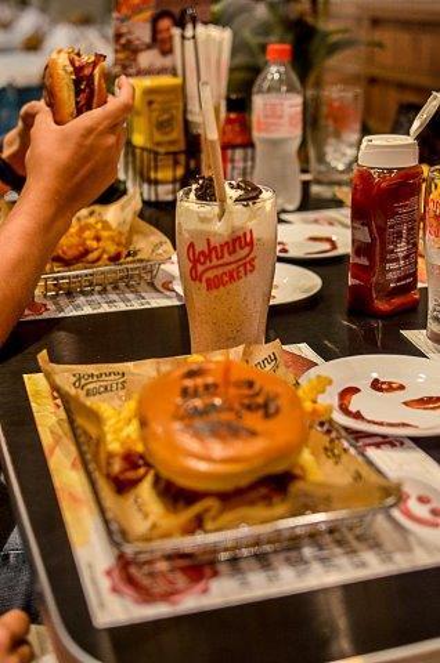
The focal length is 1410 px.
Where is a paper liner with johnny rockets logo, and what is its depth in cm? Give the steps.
Position in the image: (141, 499)
Endpoints: (44, 375), (393, 502)
Apparent size = √((393 − 44)² + (502 − 375)²) = 371 px
True size ≈ 25.1 cm
Distance from the camera = focal length × true size ÷ apparent size = 1410 × 25.1 ÷ 371 = 95.4 cm
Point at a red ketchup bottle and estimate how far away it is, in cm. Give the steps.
Position in the image: (385, 225)
Endpoints: (381, 315), (389, 136)
Apparent size = √((389 − 381)² + (315 − 136)²) = 179 px
True size ≈ 17.0 cm
Distance from the camera = focal length × true size ÷ apparent size = 1410 × 17.0 ÷ 179 = 133.9 cm
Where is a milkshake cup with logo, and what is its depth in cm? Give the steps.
Position in the image: (226, 263)
Endpoints: (226, 347), (227, 183)
Apparent size = √((227 − 226)² + (347 − 183)²) = 164 px
True size ≈ 14.0 cm
Distance from the camera = focal length × true size ÷ apparent size = 1410 × 14.0 ÷ 164 = 120.4 cm
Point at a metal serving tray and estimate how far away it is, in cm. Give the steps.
Position in the image: (242, 533)
Endpoints: (104, 520), (397, 500)
Apparent size = √((397 − 104)² + (520 − 500)²) = 294 px
True size ≈ 18.7 cm
Distance from the camera = focal length × true size ÷ apparent size = 1410 × 18.7 ÷ 294 = 89.7 cm
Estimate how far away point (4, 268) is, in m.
1.303
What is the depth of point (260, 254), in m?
1.205
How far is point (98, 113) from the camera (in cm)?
139.0
